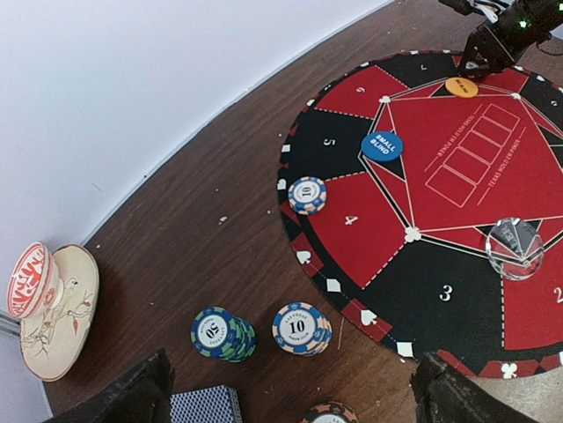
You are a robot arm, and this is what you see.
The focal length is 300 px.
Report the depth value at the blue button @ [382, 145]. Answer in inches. approx. 12.7 in
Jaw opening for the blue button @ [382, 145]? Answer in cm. approx. 4.8 cm
